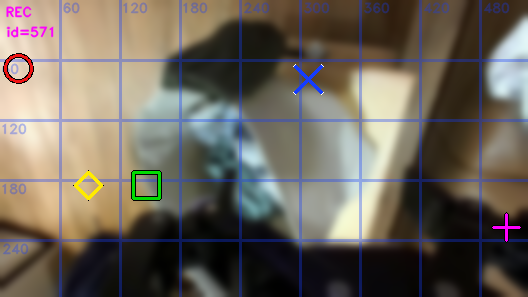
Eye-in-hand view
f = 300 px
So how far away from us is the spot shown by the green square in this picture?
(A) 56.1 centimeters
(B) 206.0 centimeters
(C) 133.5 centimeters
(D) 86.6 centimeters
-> (A)
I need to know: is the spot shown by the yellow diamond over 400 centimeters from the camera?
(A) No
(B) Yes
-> (A)
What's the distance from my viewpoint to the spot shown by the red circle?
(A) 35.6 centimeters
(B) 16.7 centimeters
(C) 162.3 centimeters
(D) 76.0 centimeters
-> (C)
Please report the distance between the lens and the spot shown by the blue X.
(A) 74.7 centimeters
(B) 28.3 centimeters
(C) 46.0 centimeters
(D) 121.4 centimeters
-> (A)
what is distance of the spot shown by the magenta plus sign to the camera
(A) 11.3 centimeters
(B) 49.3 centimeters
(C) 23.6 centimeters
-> (A)
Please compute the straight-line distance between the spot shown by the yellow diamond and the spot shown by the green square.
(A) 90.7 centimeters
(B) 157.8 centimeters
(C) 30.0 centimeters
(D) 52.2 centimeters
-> (B)
